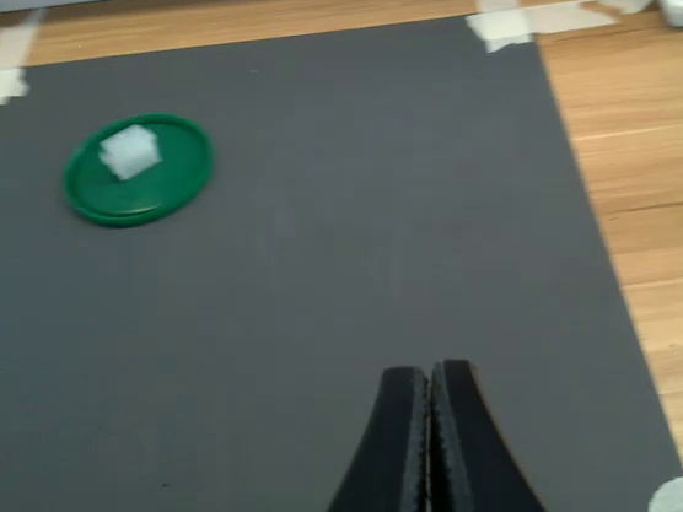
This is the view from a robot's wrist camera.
- Width of the white terminal greater than 0.6 in?
- yes
- Judging by the image, how wide do you think the green lid is?
- approximately 3.5 in
